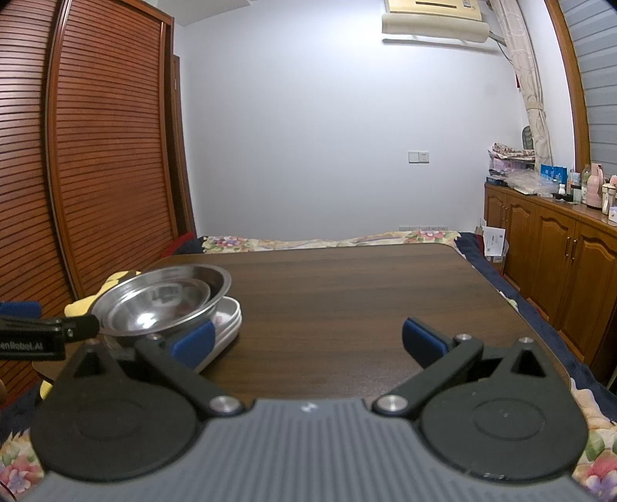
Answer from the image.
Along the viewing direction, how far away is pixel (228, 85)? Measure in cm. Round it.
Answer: roughly 204 cm
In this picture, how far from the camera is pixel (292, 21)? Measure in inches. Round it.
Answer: roughly 70 in
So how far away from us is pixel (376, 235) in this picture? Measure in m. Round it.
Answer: roughly 1.58 m
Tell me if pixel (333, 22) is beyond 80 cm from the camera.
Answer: yes
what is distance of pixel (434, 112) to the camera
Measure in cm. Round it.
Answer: roughly 189 cm
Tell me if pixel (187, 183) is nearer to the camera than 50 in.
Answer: no
